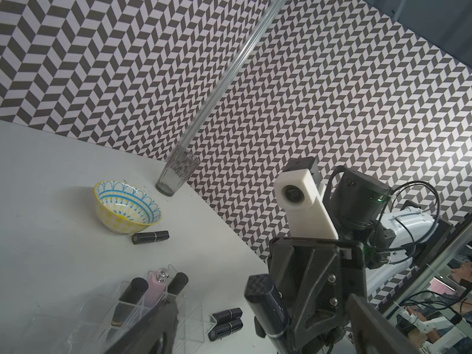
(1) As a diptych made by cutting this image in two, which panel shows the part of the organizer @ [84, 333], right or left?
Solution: left
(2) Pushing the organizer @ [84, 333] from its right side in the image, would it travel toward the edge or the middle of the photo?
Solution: the edge
